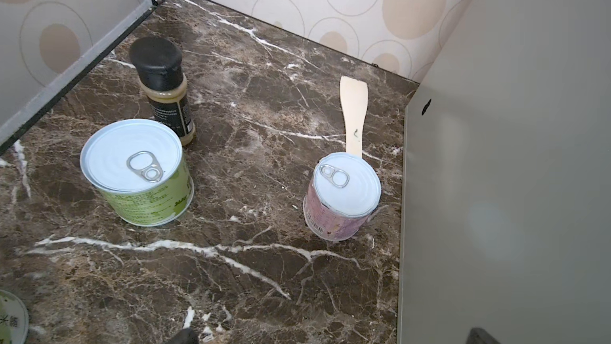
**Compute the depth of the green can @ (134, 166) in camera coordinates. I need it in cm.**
about 23cm

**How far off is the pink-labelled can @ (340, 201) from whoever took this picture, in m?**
about 0.27m

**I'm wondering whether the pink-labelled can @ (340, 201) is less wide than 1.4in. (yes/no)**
no

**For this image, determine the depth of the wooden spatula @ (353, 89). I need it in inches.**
about 18in

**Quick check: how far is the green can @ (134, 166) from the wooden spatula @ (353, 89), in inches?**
about 13in

